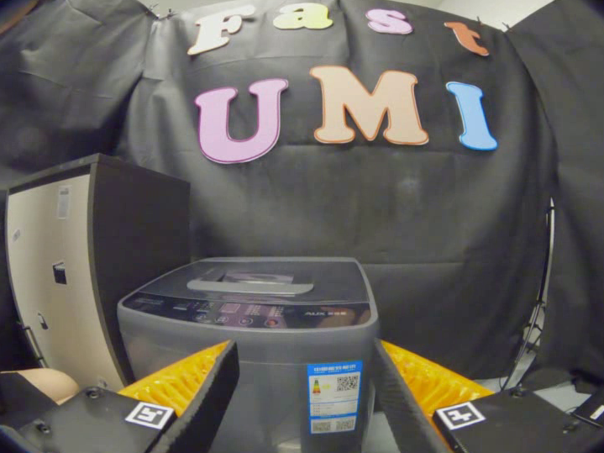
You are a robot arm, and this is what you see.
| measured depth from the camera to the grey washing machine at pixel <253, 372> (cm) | 24.8 |
